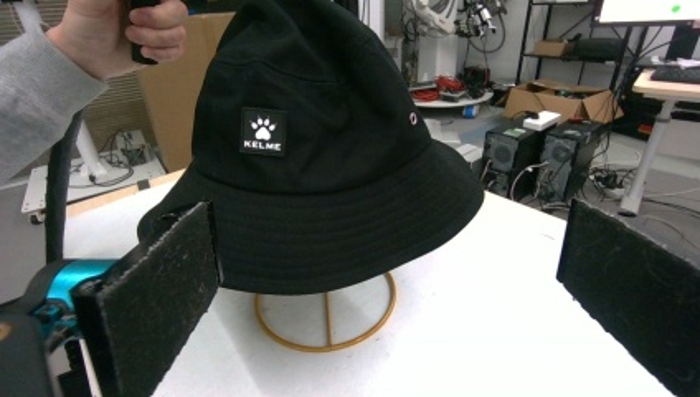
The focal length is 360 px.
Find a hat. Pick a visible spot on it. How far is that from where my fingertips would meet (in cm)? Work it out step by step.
Where the fingertips would meet: at (377, 218), depth: about 11.2 cm
Hat: at (340, 194), depth: about 25.3 cm
Forward = object depth - fingertip depth = 25.3 - 11.2 = 14.1 cm
Right of the fingertips: about -1.5 cm
Down from the fingertips: about -0.9 cm
Distance = sqrt(forward^2 + right^2 + down^2) = sqrt(14.1^2 + (-1.5)^2 + (-0.9)^2) = 14.2 cm
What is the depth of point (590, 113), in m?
2.24
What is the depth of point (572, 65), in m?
2.84
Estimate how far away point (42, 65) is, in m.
0.30
